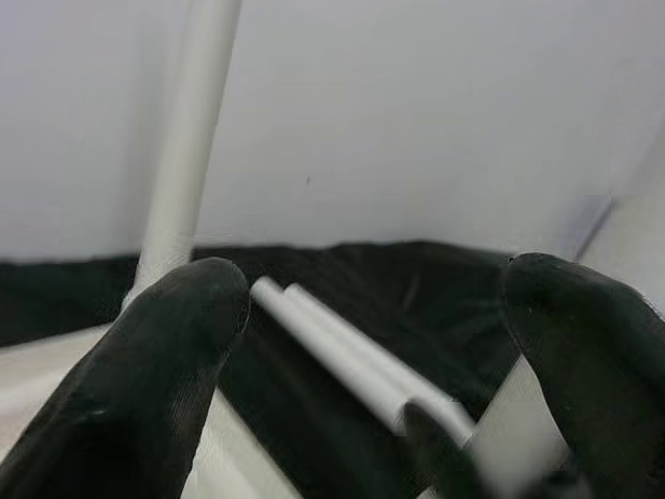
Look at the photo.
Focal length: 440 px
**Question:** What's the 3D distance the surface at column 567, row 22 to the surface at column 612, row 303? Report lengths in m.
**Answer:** 0.938

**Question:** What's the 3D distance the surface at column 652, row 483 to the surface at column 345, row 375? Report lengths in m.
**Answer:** 0.434

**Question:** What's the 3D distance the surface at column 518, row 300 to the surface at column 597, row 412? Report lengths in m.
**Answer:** 0.028

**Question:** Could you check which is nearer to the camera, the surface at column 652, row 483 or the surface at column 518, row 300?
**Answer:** surface at column 652, row 483

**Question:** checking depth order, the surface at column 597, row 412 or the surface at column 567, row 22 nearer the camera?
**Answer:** surface at column 597, row 412

